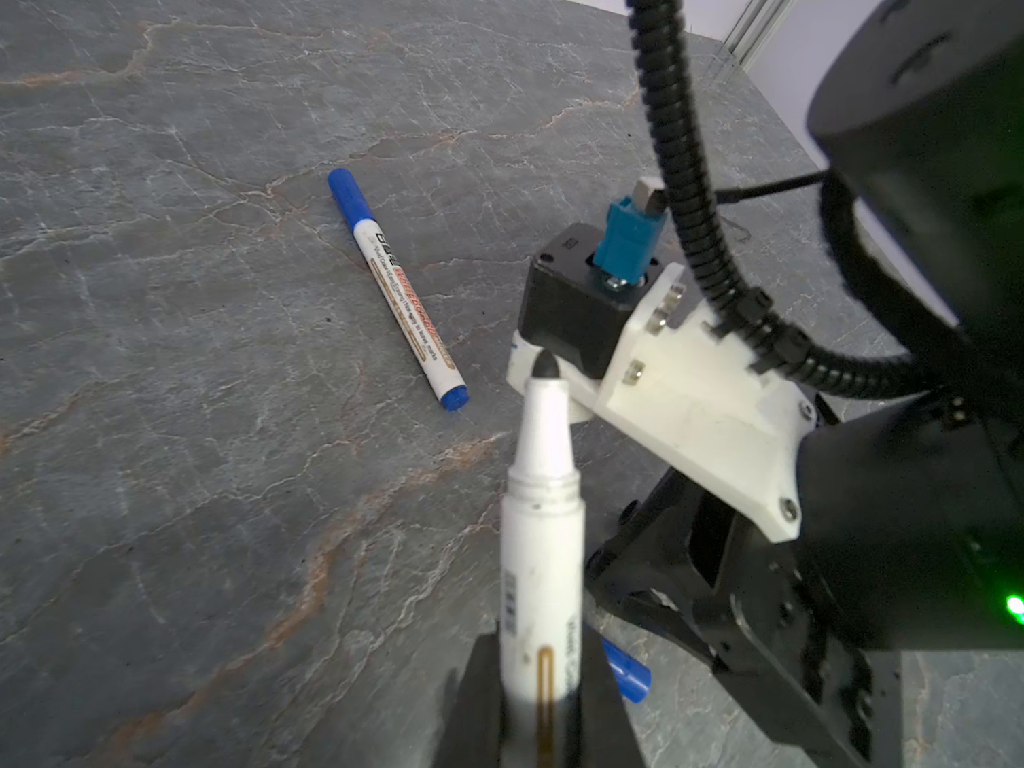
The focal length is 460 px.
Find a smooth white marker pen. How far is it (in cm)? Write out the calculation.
Position in the image: (542, 511)
Endpoints: (501, 582), (581, 583)
Size in pixels = √((581 − 501)² + (583 − 582)²) = 80 px
Physical size ≈ 1.2 cm
Depth = focal length × physical size ÷ size in pixels = 460 × 1.2 ÷ 80 = 6.9 cm
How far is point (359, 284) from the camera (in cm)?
23.2
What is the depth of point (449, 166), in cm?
29.5
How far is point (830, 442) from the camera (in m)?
0.123
